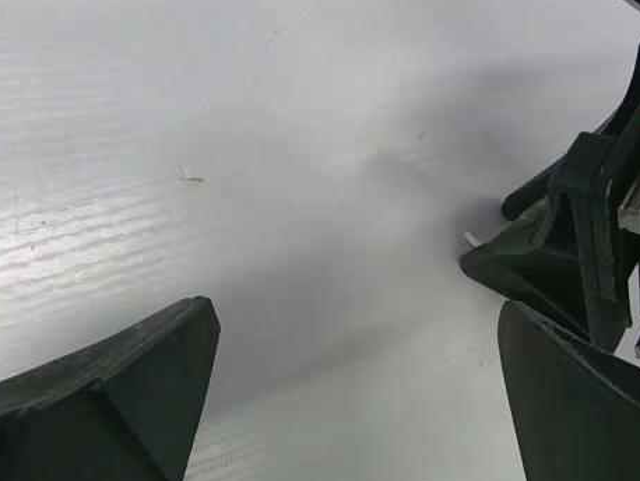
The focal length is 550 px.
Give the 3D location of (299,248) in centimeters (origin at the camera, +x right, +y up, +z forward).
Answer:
(-0.8, -0.3, 23.2)

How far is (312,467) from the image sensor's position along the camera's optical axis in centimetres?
22.4

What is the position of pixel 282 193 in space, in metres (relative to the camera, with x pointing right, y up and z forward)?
(-0.015, 0.019, 0.232)

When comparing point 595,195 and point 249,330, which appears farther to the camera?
point 249,330

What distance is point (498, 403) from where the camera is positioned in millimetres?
259

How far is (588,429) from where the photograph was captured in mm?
81

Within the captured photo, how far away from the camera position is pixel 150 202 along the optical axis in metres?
0.213

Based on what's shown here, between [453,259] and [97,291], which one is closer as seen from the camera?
[97,291]

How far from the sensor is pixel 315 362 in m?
0.229

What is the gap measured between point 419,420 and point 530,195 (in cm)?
11.5

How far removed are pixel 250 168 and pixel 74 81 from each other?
7.0 cm

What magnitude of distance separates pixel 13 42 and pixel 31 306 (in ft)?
0.306

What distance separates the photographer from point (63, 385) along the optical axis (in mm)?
88

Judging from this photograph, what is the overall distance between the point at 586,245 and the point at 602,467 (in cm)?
9.5

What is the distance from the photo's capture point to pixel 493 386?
259 millimetres

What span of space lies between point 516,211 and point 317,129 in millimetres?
104

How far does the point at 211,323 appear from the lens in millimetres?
149

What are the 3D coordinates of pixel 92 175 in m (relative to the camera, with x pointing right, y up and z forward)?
(-0.082, 0.024, 0.208)

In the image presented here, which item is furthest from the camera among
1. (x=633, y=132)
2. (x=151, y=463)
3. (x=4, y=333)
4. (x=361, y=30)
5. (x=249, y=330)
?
(x=361, y=30)

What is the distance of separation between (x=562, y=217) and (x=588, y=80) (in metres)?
0.182

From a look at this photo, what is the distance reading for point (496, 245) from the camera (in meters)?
0.221

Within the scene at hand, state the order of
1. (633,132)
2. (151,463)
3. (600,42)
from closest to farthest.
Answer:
(151,463) → (633,132) → (600,42)

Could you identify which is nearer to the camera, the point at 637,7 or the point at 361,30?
the point at 637,7
